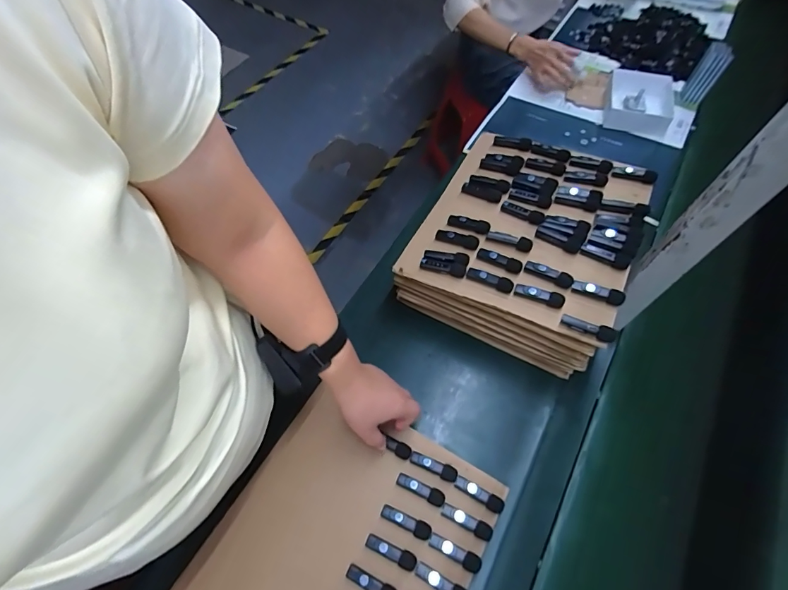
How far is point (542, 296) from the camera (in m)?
0.543
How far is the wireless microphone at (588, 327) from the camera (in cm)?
52.2
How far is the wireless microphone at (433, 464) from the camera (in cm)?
55.0
